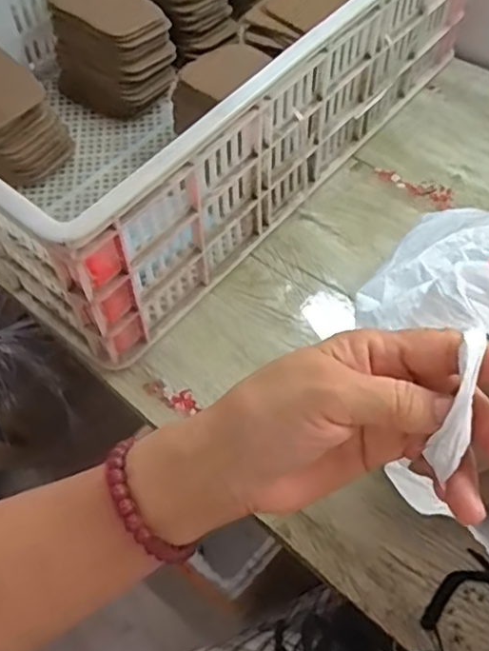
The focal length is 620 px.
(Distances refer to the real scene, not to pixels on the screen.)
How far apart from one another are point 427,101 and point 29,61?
52.8cm

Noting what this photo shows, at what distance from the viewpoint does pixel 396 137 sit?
2.344 ft

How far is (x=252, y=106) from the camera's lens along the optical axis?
0.485 meters

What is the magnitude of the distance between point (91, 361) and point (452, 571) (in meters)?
0.334

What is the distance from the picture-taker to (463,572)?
44.9 cm

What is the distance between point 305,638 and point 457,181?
47.7 cm

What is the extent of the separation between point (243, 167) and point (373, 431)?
0.304 meters

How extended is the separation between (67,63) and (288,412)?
664 millimetres

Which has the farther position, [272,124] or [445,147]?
[445,147]

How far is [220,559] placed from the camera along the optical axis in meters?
0.938

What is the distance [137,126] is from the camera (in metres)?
0.748

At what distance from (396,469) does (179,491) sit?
0.138m

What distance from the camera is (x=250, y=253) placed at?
62.0 cm

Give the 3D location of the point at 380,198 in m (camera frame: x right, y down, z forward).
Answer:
(0.144, -0.137, 0.669)

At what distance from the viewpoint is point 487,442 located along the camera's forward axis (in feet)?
0.842

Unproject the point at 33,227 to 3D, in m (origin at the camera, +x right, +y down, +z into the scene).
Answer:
(-0.137, -0.064, 0.398)

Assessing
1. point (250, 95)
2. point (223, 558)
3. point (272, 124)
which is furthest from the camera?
point (223, 558)

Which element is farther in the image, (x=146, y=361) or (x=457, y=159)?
(x=457, y=159)

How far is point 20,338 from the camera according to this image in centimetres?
92.5

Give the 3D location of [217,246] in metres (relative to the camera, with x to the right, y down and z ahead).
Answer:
(-0.027, -0.076, 0.597)

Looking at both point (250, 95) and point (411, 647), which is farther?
point (250, 95)

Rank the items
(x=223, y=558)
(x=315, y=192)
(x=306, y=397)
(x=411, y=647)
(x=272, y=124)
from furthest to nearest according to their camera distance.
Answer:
(x=223, y=558) > (x=315, y=192) > (x=272, y=124) > (x=411, y=647) > (x=306, y=397)

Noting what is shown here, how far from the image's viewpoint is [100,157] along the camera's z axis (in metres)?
0.721
